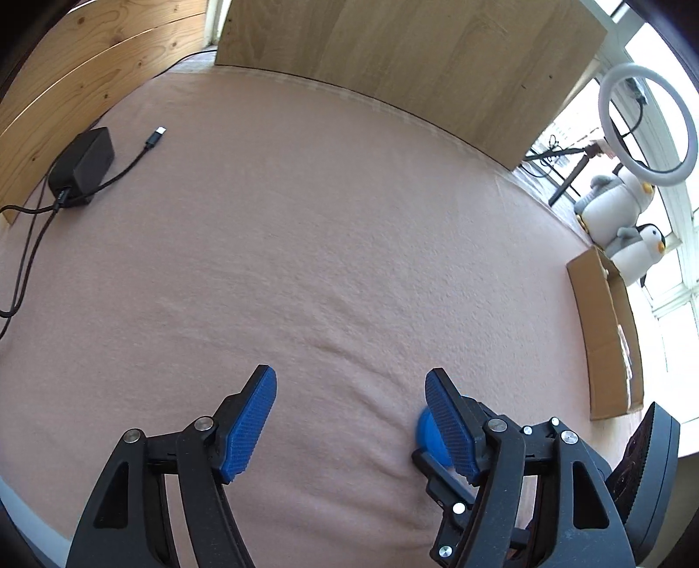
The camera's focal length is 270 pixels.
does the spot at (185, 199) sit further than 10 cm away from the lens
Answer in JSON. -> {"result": true}
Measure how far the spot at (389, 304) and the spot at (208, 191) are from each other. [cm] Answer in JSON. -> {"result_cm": 17.0}
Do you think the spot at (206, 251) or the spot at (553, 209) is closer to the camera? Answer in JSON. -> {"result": "spot at (206, 251)"}
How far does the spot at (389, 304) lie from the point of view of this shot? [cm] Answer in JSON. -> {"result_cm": 19.6}
